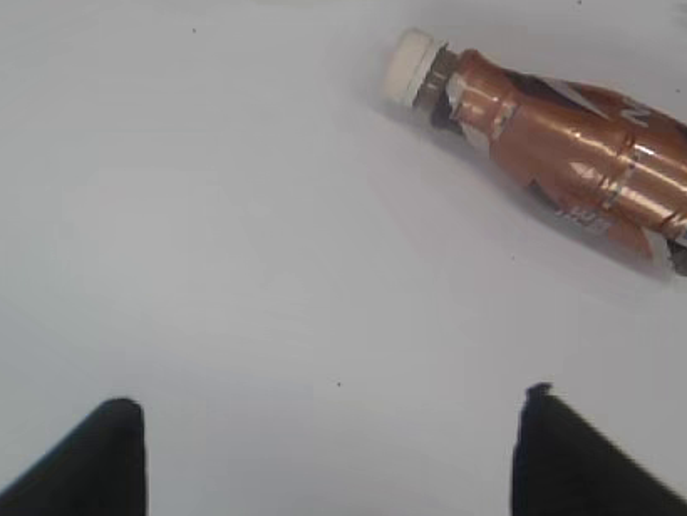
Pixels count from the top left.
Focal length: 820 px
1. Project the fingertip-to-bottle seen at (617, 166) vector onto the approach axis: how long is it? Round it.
23cm
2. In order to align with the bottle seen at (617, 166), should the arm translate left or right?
Right
